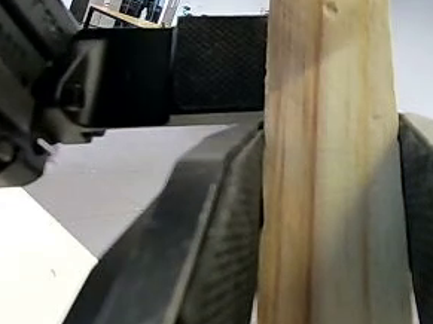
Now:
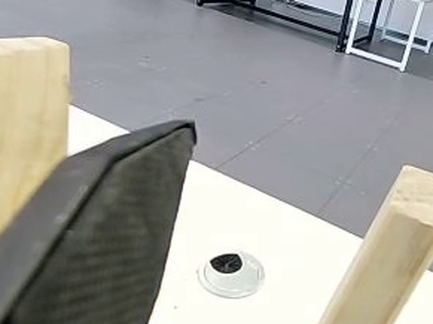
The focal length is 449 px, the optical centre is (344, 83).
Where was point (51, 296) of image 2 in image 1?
on the gripper
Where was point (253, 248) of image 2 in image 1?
out of view
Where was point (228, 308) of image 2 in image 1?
out of view
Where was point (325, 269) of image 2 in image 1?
out of view
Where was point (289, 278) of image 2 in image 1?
out of view
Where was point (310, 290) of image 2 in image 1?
out of view
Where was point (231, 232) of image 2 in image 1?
out of view
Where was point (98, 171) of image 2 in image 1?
on the gripper
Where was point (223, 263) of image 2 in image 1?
out of view
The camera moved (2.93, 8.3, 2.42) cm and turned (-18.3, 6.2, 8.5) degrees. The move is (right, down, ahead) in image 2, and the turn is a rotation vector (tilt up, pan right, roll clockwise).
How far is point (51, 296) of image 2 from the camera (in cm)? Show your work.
In image 1: it moves with the camera, so can't triangulate
Estimated depth ≈ 5.6 cm
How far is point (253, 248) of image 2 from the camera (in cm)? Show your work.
In image 1: out of view, so can't triangulate
Estimated depth ≈ 40.5 cm
